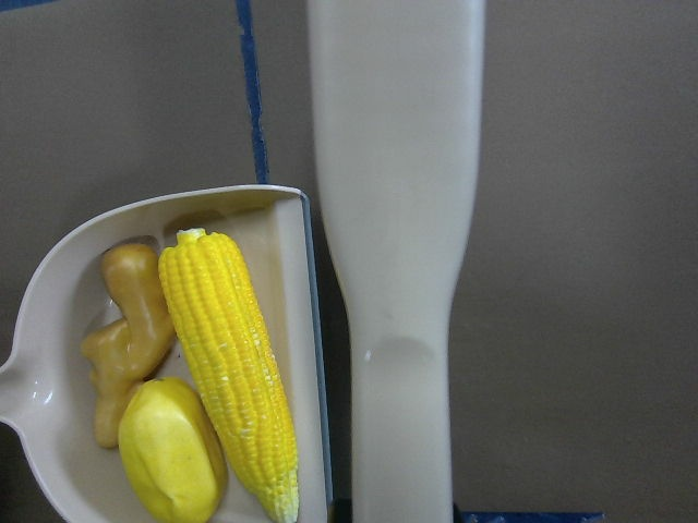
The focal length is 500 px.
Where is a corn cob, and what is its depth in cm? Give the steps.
Location: (204, 277)
Edges: (197, 389), (276, 364)
Size in the image = sqrt((276 - 197)**2 + (389 - 364)**2) = 83 px
Real size ~ 4.7 cm
Depth = focal length * real size / size in the image = 500 * 4.7 / 83 = 28.3 cm
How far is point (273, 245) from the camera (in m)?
0.32
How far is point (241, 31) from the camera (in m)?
0.33
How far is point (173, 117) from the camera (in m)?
0.34
